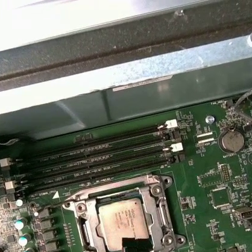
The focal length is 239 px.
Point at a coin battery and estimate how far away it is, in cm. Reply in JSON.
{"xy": [231, 142], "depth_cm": 21.5}
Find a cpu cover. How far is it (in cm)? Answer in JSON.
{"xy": [161, 212], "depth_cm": 21.3}
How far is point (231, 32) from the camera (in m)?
0.073
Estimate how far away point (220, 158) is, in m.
0.221
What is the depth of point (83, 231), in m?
0.214
